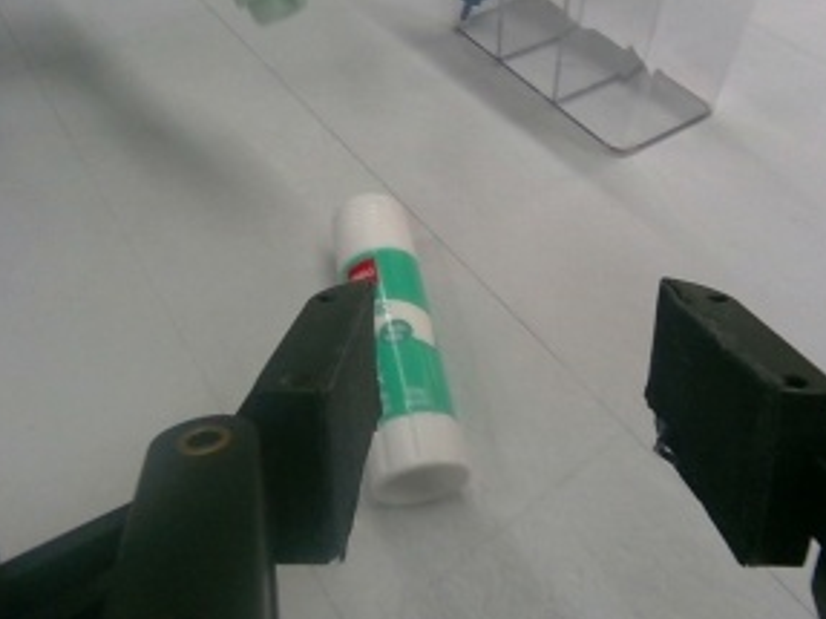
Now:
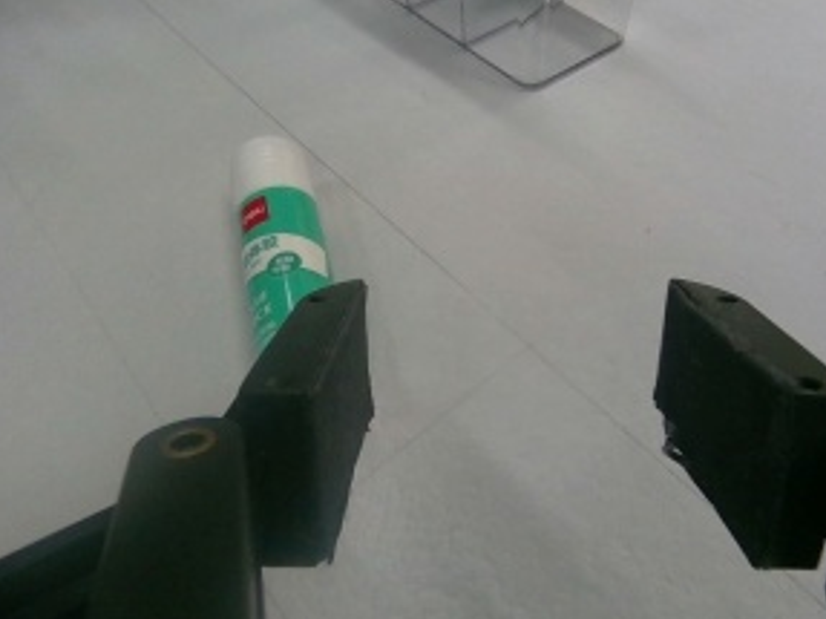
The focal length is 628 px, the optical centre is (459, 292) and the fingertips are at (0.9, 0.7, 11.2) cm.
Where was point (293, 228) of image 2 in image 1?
[402, 294]
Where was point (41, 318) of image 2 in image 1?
[139, 358]
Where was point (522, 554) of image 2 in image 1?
out of view
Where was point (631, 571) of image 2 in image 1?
out of view
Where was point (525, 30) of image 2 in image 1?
[616, 92]
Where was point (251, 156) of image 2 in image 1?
[358, 214]
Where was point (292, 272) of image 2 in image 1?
[404, 341]
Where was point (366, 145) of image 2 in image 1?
[460, 202]
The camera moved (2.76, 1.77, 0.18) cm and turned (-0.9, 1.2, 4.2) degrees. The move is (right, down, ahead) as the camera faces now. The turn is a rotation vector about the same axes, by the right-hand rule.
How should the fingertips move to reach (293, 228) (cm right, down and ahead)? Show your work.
Match in image 1: (402, 294)
Lens distortion: small
Without the rotation = (402, 294) rotated by (0.9, -1.2, -4.2) degrees = (389, 289)
Shift in x = 389 - 293 = 96 px
Pixels from centre = 389 - 459 = -70 px
Depth = (focal length * move right - pixels from centre * move ahead) / shift = (628 * 2.76 - (-70) * 0.18) / 96 = (1733.28 - (-12.6)) / 96 = 1745.88 / 96 = 18.2 cm
Right of the camera = (x - centre x) * depth / focal length = (293 - 459) * 18.2 / 628 = -4.8 cm
Down from the camera = (y - centre y) * depth / focal length = (228 - 292) * 18.2 / 628 = -1.9 cm
Offset = (right, down, depth) - fingertips = (-4.8, -1.9, 18.2) - (0.9, 0.7, 11.2) = (-5.7, -2.6, 7.0) cm
Would closing now pinch that exact spot? no
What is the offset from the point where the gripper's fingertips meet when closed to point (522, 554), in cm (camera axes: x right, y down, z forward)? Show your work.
Match in image 1: out of view, so can't triangulate
Depth by eye ≈ 14.8 cm
Right of the camera = (x - centre x) * depth / focal length = (522 - 459) * 14.8 / 628 = 1.5 cm
Down from the camera = (y - centre y) * depth / focal length = (554 - 292) * 14.8 / 628 = 6.2 cm
Offset = (right, down, depth) - fingertips = (1.5, 6.2, 14.8) - (0.9, 0.7, 11.2) = (0.6, 5.5, 3.6) cm
Would closing now pinch that exact spot? no
